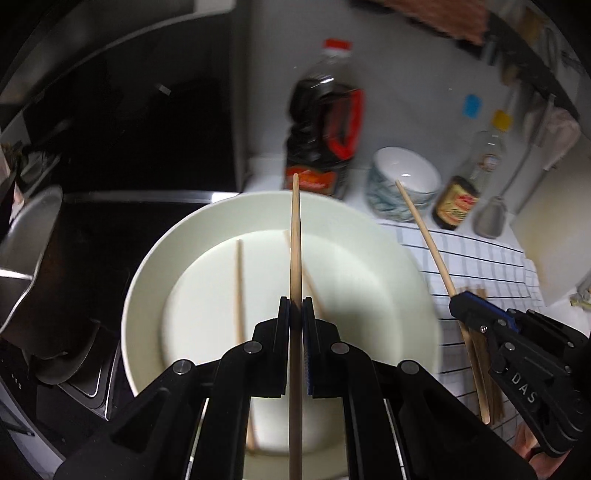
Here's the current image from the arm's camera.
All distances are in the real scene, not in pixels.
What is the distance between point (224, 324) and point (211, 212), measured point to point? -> Straight line: 12.2 cm.
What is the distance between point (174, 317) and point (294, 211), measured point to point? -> Straight line: 16.9 cm.
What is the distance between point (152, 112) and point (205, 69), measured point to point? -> Straight line: 10.6 cm.
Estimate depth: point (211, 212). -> That's 24.0 cm.
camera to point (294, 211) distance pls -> The camera is 16.8 cm from point (294, 211).
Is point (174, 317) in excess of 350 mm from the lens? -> No.
